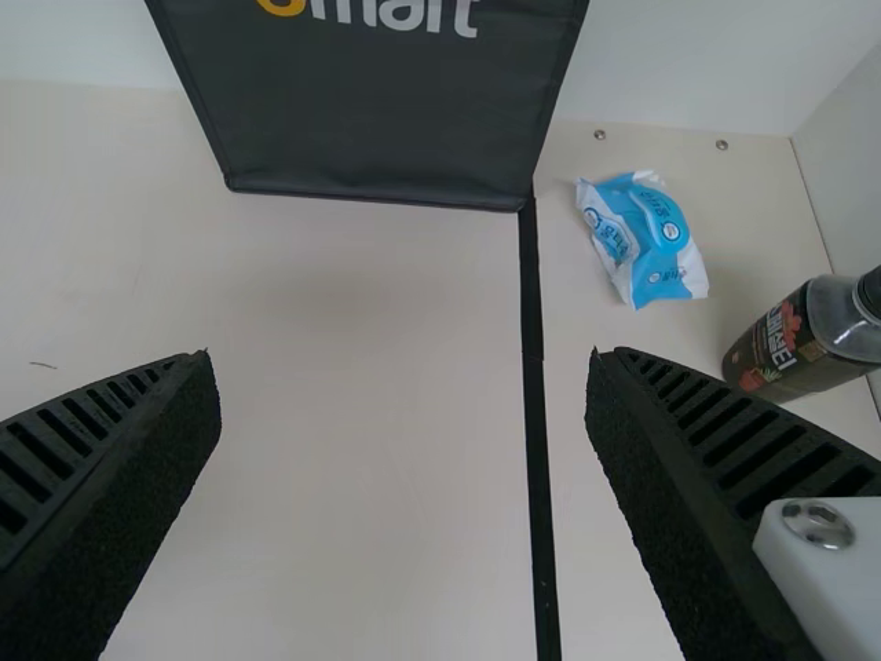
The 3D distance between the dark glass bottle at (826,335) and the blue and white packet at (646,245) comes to 15.2cm.
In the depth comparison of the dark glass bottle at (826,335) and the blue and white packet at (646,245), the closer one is the dark glass bottle.
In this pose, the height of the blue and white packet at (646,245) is 6.6cm.
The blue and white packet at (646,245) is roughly 8.3cm across.
